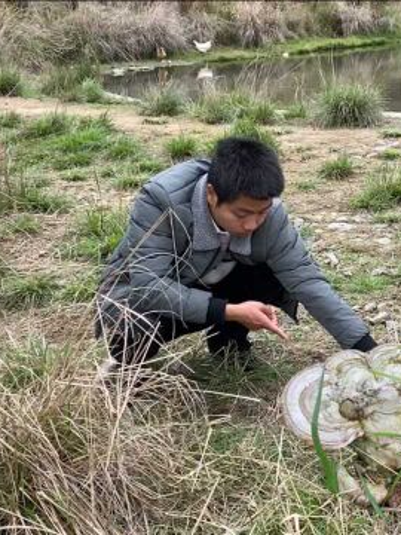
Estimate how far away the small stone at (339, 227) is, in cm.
412.9
